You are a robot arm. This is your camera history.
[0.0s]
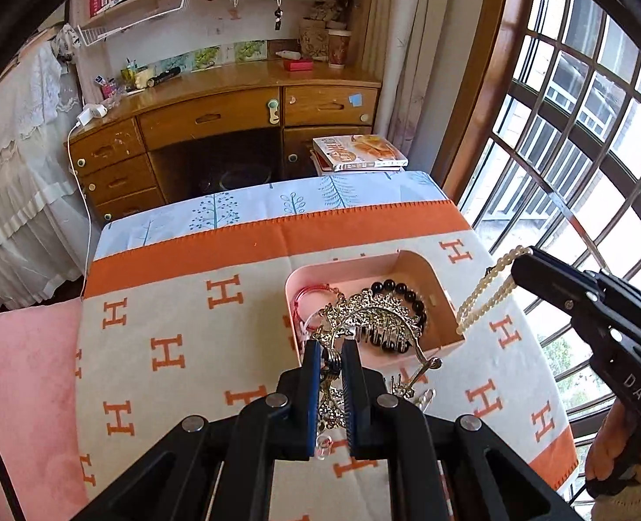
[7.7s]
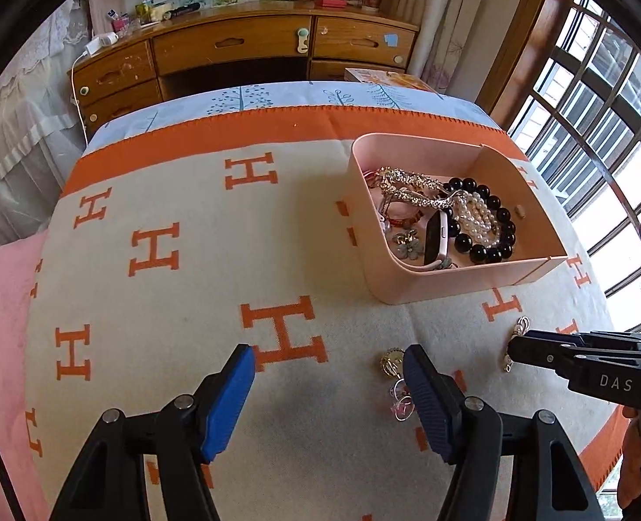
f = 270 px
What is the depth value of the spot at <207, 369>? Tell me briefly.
14.5 cm or so.
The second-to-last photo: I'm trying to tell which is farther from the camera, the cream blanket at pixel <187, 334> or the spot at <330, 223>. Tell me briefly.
That would be the spot at <330, 223>.
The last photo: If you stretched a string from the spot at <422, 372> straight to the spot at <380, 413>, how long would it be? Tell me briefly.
That's roughly 7.0 cm.
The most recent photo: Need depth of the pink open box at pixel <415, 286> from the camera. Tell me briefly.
Estimated at 15.1 cm.
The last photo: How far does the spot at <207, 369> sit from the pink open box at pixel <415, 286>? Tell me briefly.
roughly 13.6 cm
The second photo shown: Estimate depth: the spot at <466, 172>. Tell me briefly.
I'd say 24.7 cm.
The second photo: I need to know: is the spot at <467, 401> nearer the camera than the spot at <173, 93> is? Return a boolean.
true
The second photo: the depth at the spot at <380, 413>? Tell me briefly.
Approximately 14.1 cm.
